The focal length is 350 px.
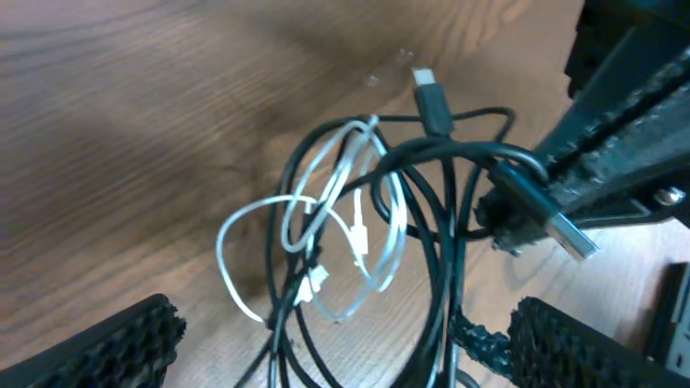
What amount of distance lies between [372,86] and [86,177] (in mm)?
267

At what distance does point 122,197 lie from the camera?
25.2 centimetres

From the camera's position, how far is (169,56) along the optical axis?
0.984 feet

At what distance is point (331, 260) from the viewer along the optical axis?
29.6cm

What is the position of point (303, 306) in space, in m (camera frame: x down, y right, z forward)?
(0.088, -0.035, 0.276)

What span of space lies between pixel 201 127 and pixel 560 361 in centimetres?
28.7

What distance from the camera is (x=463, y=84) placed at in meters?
0.427

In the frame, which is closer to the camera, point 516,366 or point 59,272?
point 516,366

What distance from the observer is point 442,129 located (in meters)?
0.131

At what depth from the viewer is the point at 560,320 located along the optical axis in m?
0.078

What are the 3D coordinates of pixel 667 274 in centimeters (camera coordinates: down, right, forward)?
(10.5, 42.1, 45.6)

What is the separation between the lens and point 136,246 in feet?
0.808

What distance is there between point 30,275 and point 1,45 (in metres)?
0.172

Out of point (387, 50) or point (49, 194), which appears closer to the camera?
point (49, 194)

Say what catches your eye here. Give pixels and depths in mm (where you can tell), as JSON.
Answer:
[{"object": "thin white cable", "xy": [356, 233]}, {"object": "USB-C plug", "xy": [432, 99], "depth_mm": 134}, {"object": "USB-A plug", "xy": [561, 229], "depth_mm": 98}]

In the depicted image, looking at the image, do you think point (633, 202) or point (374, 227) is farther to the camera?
point (374, 227)

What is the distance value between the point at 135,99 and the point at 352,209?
200 mm

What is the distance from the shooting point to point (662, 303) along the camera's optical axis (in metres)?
0.427
